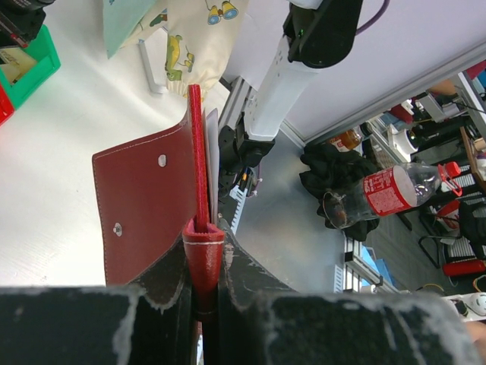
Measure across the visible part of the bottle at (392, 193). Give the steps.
Physical size ≈ 10.2 cm
Endpoints: (386, 169), (397, 211)
Apparent size = sqrt((397 - 386)^2 + (211 - 169)^2) = 43 px
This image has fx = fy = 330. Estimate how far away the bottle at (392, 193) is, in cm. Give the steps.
Distance from the camera = focal length * physical size / apparent size = 330 * 10.2 / 43 = 78.3 cm
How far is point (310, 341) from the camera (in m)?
0.031
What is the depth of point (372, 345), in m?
0.031
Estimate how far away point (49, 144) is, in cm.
50.2
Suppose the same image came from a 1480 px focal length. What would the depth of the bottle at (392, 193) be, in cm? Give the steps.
Distance from the camera = focal length * physical size / apparent size = 1480 * 10.2 / 43 = 351.1 cm
